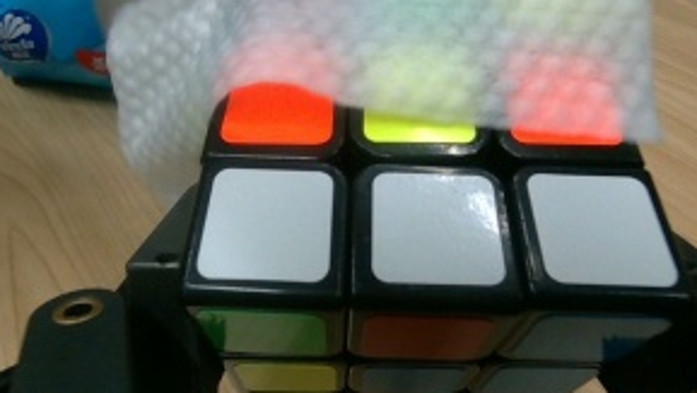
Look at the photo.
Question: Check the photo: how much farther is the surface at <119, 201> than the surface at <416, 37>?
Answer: Depth difference is 13.1 cm.

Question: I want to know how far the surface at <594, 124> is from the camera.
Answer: It's roughly 7.2 cm from the lens.

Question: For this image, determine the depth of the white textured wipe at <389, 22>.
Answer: I'd estimate 9.3 cm.

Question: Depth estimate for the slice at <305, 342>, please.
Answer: This image doesn't seem to have a slice in it.

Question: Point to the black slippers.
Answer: I don't see any black slippers in this image.

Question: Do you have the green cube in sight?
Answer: Nope

